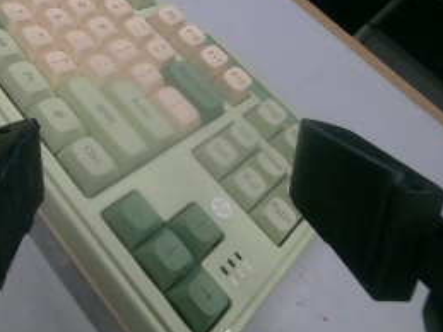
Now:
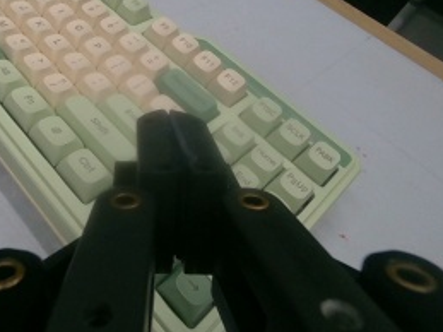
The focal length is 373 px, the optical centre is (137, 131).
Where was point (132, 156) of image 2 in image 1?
[140, 149]
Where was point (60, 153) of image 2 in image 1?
[64, 139]
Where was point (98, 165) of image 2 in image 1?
[104, 156]
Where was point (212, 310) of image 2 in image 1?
[222, 320]
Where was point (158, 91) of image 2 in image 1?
[164, 82]
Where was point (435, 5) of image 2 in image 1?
[387, 30]
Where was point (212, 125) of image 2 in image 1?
[218, 123]
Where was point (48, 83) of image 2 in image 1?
[50, 60]
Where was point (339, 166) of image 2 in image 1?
hidden
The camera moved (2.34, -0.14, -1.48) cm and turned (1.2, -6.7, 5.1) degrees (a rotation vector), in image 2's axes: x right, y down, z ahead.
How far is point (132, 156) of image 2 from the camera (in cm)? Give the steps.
Match in image 1: (140, 149)
Lens distortion: small
Without the rotation = (140, 149) rotated by (-1.2, 6.7, -5.1) degrees = (186, 155)
Shift in x = 186 - 132 = 54 px
Pixels from centre = 186 - 137 = 49 px
Depth = (focal length · move right - pixels from centre · move ahead) / shift = (373 · 2.34 - 49 · (-1.48)) / 54 = (872.82 - (-72.52)) / 54 = 945.34 / 54 = 17.5 cm
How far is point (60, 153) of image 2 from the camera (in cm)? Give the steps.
Match in image 1: (64, 139)
Lens distortion: small
Without the rotation = (64, 139) rotated by (-1.2, 6.7, -5.1) degrees = (110, 151)
Shift in x = 110 - 60 = 50 px
Pixels from centre = 110 - 137 = -27 px
Depth = (focal length · move right - pixels from centre · move ahead) / shift = (373 · 2.34 - (-27) · (-1.48)) / 50 = (872.82 - 39.96) / 50 = 832.86 / 50 = 16.7 cm
